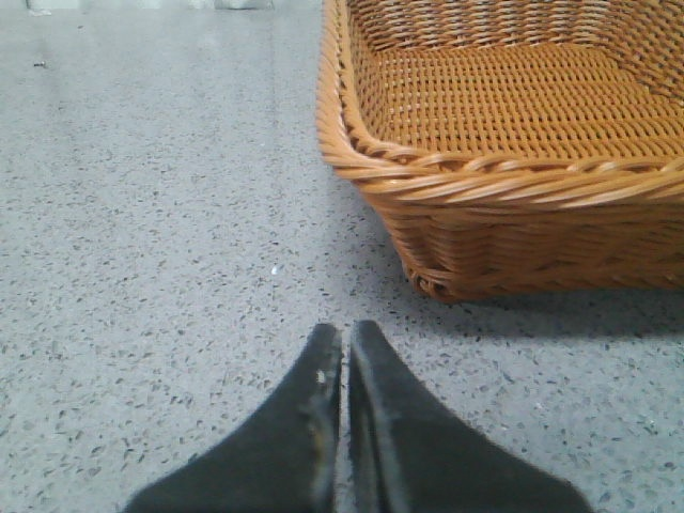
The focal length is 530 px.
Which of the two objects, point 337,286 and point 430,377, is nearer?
point 430,377

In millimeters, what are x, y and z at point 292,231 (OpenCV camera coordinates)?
(-23, -2, 237)

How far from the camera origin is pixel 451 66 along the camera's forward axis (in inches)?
14.93

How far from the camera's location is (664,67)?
1.088ft

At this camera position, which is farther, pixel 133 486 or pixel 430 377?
pixel 430 377

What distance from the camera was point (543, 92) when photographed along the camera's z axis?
0.339 meters

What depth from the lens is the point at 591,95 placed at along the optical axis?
0.333m

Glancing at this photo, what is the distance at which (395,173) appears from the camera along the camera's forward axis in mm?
139

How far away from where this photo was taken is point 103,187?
273 millimetres

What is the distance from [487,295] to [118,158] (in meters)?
0.218

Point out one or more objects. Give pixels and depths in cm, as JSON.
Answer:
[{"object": "brown wicker basket", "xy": [503, 182], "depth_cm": 13.6}]

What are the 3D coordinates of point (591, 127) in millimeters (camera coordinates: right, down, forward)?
(139, -60, 298)

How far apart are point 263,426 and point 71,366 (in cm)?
13.3

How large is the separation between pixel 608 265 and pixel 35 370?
0.195 metres

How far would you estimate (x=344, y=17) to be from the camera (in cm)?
28.2

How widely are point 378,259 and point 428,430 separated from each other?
0.151 metres

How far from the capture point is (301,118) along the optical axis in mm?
343

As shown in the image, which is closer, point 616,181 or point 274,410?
point 274,410
